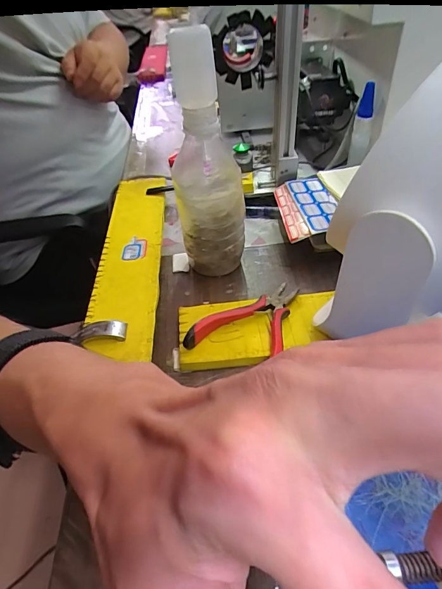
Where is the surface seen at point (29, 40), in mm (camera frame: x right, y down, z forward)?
(-274, -364, 551)

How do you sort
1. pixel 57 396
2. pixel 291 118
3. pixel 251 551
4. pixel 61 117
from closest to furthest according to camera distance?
pixel 251 551 → pixel 57 396 → pixel 291 118 → pixel 61 117

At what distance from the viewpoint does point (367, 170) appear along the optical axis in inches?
8.31

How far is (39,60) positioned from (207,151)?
1.383 feet

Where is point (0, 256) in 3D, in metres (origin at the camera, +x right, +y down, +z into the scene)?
(-0.369, -0.064, 0.642)

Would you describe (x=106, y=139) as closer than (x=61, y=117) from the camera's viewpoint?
No

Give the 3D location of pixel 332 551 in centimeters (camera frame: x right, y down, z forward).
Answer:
(2.0, 4.6, 6.9)

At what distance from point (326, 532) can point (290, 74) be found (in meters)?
0.399

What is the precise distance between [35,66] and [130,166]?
0.633 ft

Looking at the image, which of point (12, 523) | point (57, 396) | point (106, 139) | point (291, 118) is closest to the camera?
point (57, 396)

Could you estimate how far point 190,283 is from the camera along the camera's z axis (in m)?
0.407

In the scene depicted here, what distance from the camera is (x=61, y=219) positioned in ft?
1.934

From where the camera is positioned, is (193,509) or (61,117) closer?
(193,509)

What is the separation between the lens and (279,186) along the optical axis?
0.457 meters

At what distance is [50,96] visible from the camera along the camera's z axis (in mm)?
570

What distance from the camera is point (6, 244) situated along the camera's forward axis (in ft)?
2.066

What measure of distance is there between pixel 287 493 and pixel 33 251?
2.161ft

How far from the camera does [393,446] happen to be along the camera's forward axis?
0.215 ft

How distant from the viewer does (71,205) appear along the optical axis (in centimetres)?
63.3

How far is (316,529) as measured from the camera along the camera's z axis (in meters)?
0.069

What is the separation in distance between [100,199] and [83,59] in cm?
20.2

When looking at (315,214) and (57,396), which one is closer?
(57,396)

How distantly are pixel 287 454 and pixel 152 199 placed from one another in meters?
0.478
